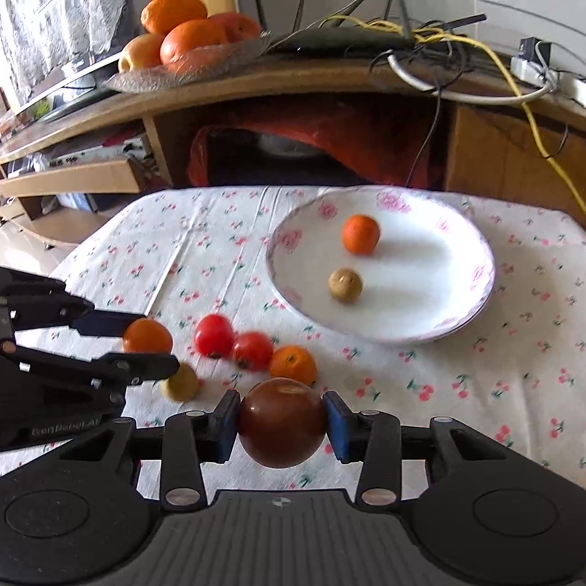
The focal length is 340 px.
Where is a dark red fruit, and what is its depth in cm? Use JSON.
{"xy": [282, 428], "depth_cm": 11.7}
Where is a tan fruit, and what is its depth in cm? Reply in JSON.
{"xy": [180, 382], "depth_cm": 21.2}
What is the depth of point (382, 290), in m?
0.255
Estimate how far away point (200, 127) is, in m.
0.448
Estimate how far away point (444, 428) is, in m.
0.080
